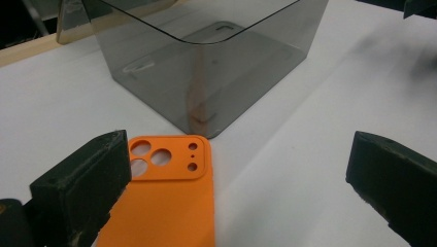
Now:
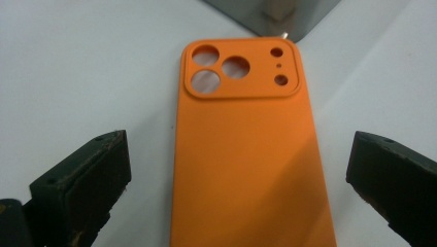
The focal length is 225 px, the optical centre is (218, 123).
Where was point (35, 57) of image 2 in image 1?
[6, 146]
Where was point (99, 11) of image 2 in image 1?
[69, 112]
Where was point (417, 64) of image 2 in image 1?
[297, 154]
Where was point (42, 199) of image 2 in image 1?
on the gripper
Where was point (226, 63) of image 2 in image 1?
[155, 154]
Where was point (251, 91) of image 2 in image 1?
[169, 175]
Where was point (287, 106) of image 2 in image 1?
[194, 186]
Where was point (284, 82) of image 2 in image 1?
[195, 168]
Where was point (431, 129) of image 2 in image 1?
[304, 202]
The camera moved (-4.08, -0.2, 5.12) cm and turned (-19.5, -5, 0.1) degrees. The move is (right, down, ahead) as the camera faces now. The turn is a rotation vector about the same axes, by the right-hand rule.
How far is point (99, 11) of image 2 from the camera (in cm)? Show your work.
In image 1: (69, 112)
Lens distortion: small
Without the rotation = (69, 112) rotated by (19.5, 5, -0.1) degrees = (86, 34)
Parallax in y = 34 - 11 = 23 px
Pixels from centre = 34 - 123 = -89 px
Depth = (focal length · move down - pixels from centre · move ahead) / parallax = (225 · (-0.2) - (-89) · 5.12) / 23 = (-45 - (-455.68)) / 23 = 410.68 / 23 = 17.9 cm
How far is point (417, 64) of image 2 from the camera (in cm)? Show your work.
In image 1: (297, 154)
Lens distortion: small
Without the rotation = (297, 154) rotated by (19.5, 5, -0.1) degrees = (321, 76)
Parallax in x = 321 - 417 = -96 px
Pixels from centre = 321 - 218 = 103 px
Depth = (focal length · move right - pixels from centre · move ahead) / parallax = (225 · (-4.08) - 103 · 5.12) / (-96) = (-918 - 527.36) / (-96) = -1445.36 / (-96) = 15.1 cm
